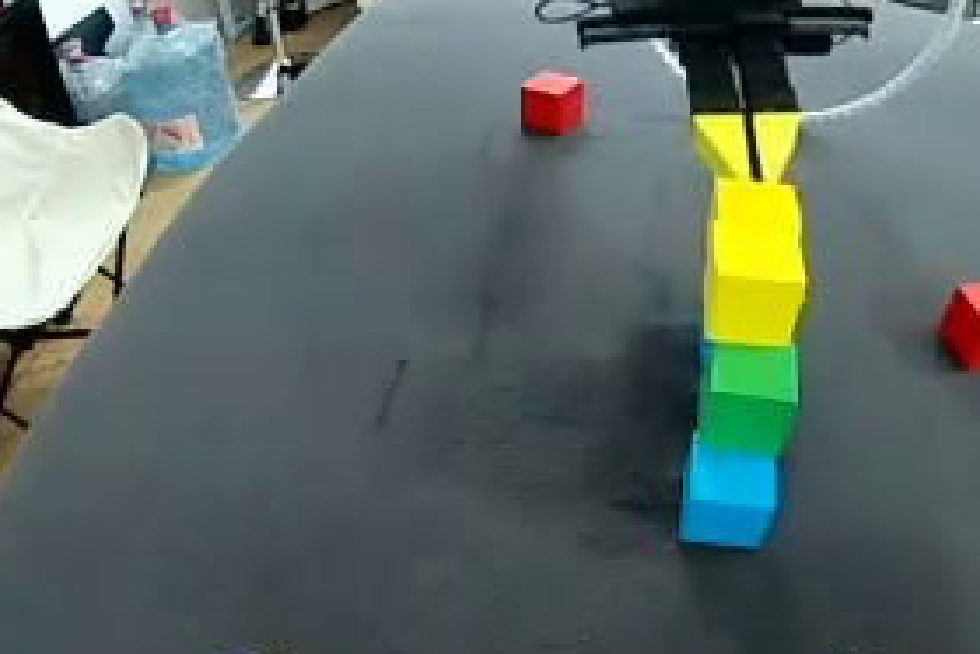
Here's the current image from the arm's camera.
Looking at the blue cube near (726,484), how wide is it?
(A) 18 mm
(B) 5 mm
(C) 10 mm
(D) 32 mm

D

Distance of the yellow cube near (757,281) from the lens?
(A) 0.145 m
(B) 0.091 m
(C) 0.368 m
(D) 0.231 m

D

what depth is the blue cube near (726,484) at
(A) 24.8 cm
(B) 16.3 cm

A

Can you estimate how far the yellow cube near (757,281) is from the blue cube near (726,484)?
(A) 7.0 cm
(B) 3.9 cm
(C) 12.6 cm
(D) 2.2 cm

A

